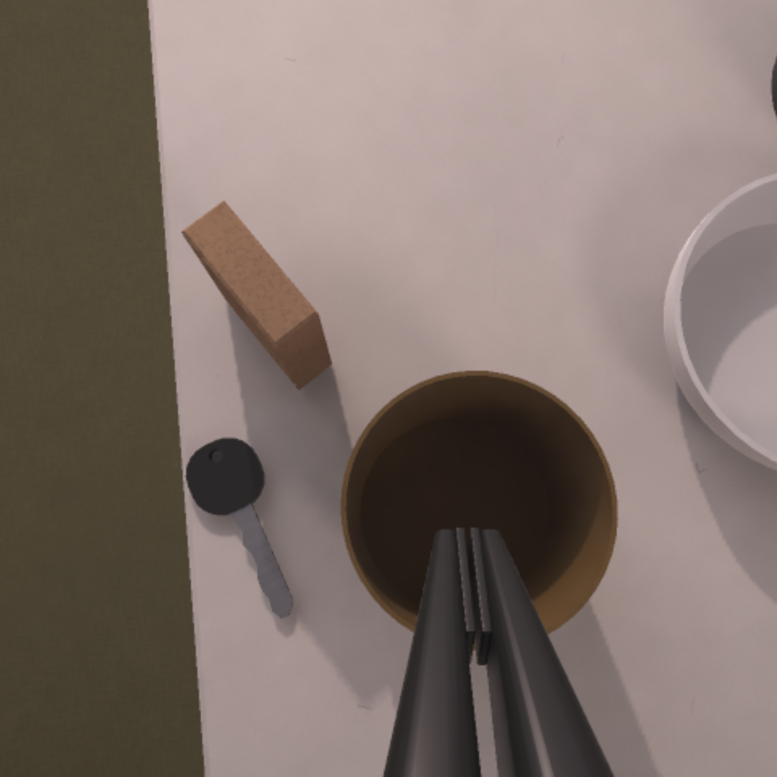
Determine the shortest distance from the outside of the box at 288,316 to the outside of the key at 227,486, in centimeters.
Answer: 2.2
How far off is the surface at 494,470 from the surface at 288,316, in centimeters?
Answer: 7.8
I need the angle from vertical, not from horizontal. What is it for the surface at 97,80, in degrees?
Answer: 90
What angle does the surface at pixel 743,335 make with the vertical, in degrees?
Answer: 90
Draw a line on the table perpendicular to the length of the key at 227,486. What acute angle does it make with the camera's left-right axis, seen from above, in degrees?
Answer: 29
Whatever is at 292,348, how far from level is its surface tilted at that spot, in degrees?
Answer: 90
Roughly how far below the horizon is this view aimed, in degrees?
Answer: 79
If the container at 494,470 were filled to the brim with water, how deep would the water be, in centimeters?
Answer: 5.0
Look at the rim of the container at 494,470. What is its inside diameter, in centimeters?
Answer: 5.7
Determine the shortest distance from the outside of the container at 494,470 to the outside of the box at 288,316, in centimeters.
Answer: 2.7
